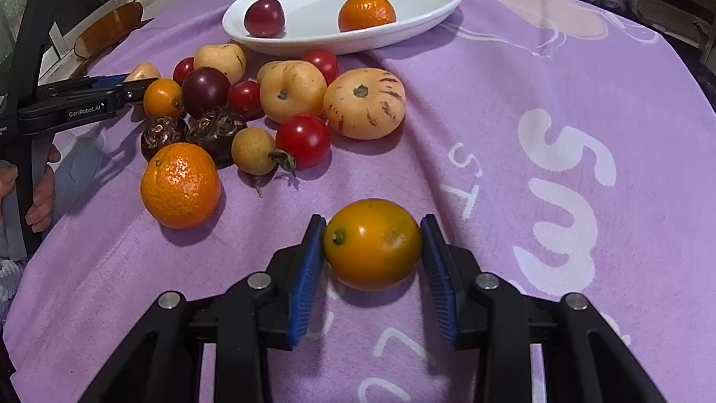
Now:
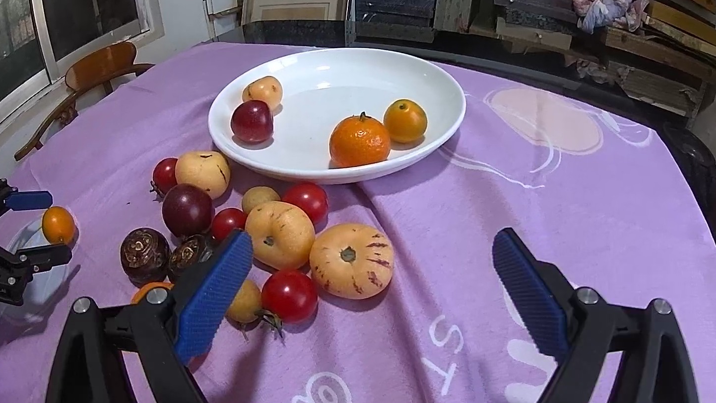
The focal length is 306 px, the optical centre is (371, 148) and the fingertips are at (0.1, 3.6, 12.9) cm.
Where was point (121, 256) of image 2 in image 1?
[142, 141]
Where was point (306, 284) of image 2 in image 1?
[320, 125]
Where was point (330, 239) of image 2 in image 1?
[343, 81]
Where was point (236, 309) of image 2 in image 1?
[251, 156]
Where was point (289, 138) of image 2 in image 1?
[300, 30]
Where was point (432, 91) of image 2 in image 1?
out of view
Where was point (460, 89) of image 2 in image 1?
out of view
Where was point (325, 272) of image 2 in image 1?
[339, 108]
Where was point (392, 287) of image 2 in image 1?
[406, 124]
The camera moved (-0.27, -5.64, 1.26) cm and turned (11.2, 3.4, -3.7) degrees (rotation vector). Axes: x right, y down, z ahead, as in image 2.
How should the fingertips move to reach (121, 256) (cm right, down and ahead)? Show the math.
Same point in image 1: (142, 141)
Lens distortion: too large to triangulate
Estimated depth ≈ 15.0 cm
Right of the camera ≈ -17.4 cm
Down from the camera ≈ 7.5 cm
From the fingertips = (right, down, depth) − fingertips = (-17.4, 7.5, 15.0) − (0.1, 3.6, 12.9) = (-17.5, 3.9, 2.1) cm
Between the fingers? no
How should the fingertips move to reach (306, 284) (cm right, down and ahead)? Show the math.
Same point in image 1: (320, 125)
Lens distortion: too large to triangulate
Estimated depth ≈ 14.9 cm
Right of the camera ≈ -3.4 cm
Down from the camera ≈ 7.2 cm
From the fingertips = (right, down, depth) − fingertips = (-3.4, 7.2, 14.9) − (0.1, 3.6, 12.9) = (-3.5, 3.6, 2.0) cm
Between the fingers? no
